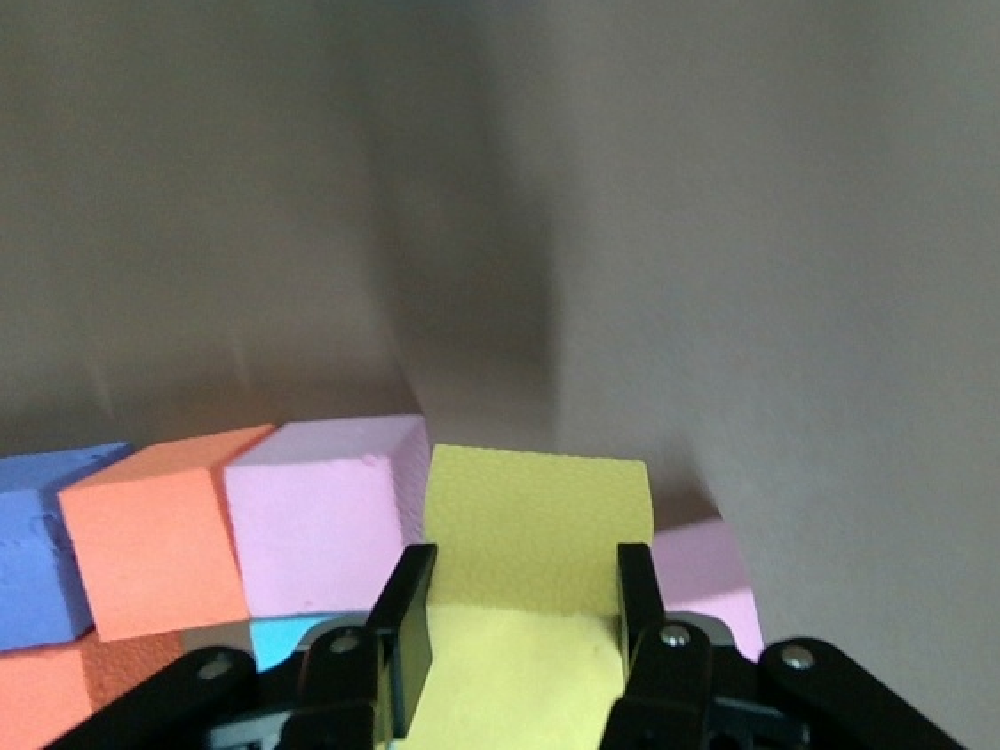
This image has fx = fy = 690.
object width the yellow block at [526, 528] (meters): 0.05
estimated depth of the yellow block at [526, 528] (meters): 0.16
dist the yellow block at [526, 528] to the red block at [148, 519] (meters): 0.18
